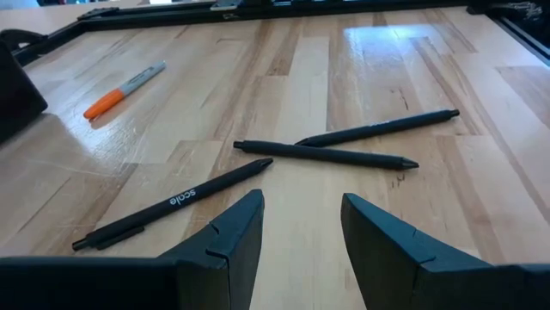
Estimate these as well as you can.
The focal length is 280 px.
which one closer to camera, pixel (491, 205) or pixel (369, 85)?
Pixel (491, 205)

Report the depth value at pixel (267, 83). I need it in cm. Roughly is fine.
33 centimetres

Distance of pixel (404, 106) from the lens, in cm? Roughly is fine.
27 centimetres

